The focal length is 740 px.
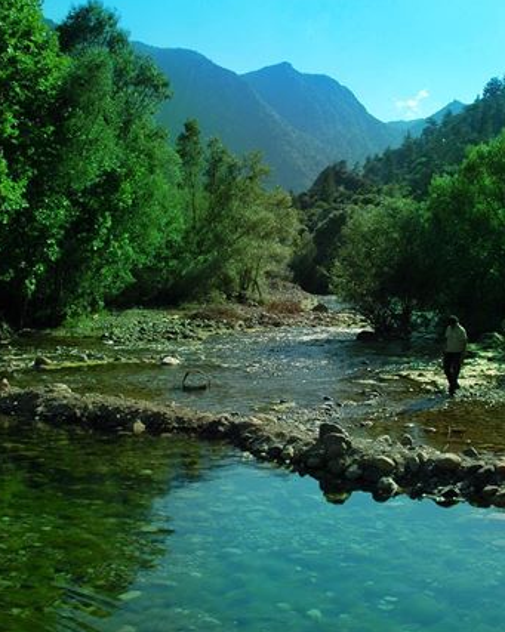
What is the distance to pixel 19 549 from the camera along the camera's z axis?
32.3ft

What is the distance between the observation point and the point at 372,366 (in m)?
28.9

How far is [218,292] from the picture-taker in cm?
6408

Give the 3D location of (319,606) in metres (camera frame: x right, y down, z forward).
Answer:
(0.76, 3.30, 8.43)

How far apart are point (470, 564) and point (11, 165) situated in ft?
89.2

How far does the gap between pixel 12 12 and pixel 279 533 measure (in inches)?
1036

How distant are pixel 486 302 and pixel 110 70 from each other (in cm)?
2291

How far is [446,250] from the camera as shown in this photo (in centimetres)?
4044

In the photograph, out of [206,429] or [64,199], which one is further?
[64,199]

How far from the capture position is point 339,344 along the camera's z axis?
122ft

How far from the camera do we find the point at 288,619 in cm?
813

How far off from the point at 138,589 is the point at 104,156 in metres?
29.6

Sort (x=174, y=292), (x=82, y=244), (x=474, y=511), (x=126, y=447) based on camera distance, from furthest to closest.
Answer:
(x=174, y=292) → (x=82, y=244) → (x=126, y=447) → (x=474, y=511)

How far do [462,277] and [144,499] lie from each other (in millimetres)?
31549

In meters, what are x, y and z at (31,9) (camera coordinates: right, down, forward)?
(-9.42, -13.13, 31.96)

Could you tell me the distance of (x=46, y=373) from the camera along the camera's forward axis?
81.3ft

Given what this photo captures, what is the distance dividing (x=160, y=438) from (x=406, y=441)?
5.37m

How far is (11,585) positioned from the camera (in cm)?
878

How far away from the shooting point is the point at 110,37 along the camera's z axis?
4382cm

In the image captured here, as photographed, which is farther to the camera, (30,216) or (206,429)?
(30,216)

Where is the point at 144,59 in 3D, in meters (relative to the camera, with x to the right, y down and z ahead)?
(-7.00, -16.66, 48.18)

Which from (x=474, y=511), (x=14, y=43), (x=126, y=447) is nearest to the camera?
(x=474, y=511)

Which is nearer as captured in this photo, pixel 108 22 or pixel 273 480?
pixel 273 480
